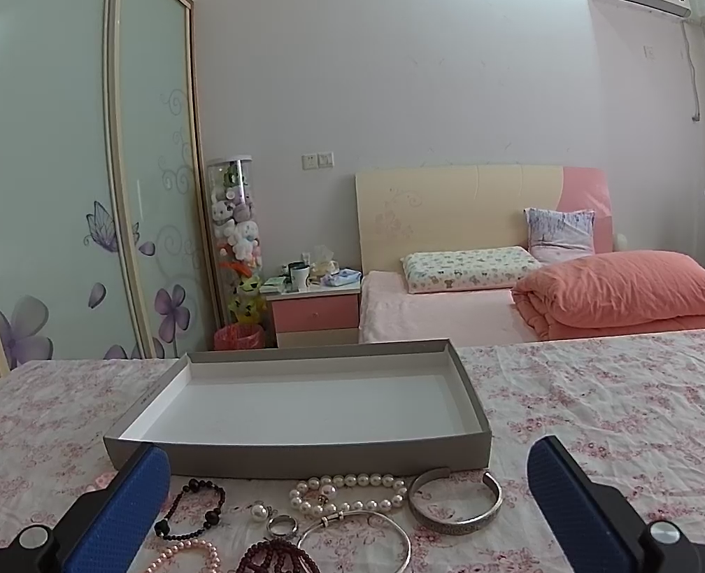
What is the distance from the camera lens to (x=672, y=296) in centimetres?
107.7

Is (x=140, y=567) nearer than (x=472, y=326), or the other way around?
(x=140, y=567)

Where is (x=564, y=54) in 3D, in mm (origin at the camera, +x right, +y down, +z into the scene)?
(1262, -1418, 2105)

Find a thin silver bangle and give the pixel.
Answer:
(356, 551)

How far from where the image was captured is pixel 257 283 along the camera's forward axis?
2.295m

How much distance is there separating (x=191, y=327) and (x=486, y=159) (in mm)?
1844

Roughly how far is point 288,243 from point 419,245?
0.734m

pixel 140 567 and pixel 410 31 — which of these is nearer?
pixel 140 567

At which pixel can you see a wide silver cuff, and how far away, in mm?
[456,494], 279 mm

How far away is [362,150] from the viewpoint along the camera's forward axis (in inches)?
91.08

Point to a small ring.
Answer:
[282, 525]

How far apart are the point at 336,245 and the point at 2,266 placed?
5.784 feet

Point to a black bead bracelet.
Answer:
(193, 508)

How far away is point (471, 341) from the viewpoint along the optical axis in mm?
1364

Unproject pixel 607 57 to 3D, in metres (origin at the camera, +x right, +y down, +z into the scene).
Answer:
(1.583, -1.467, 2.081)

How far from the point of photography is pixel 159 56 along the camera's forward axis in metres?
1.822

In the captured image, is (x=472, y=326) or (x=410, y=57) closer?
(x=472, y=326)

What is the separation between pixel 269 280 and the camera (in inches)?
92.28

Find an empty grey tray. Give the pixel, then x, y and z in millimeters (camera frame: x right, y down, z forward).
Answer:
(295, 457), at (-43, 127, 304)

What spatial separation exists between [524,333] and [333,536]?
1.284 metres

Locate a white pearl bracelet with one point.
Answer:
[350, 489]

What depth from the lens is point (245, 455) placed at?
306 mm

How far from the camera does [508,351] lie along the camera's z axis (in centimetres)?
52.6
